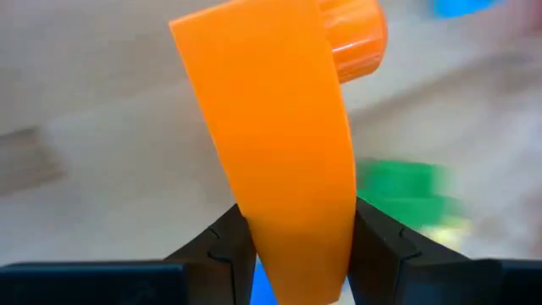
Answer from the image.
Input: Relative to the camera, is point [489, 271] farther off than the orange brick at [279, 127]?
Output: no
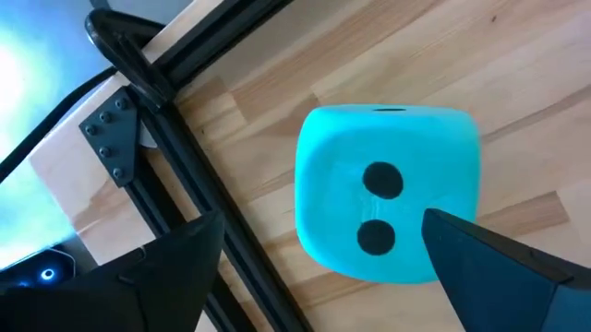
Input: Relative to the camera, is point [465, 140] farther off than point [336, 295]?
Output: no
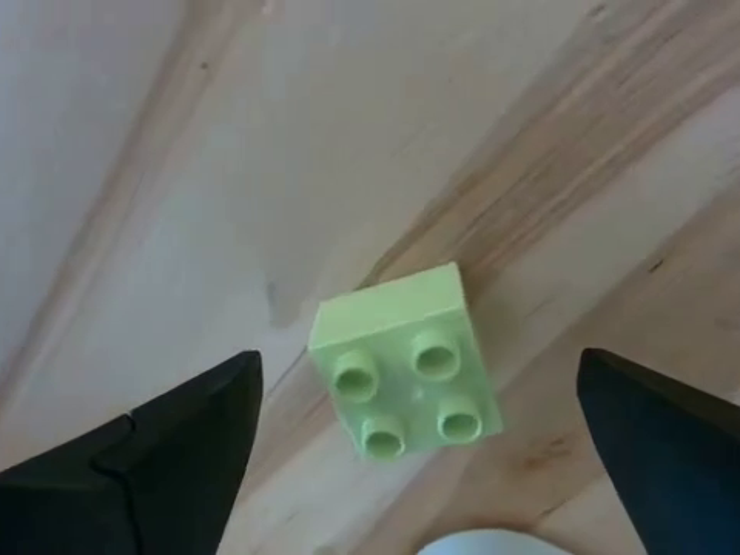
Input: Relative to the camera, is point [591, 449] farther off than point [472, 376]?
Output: yes
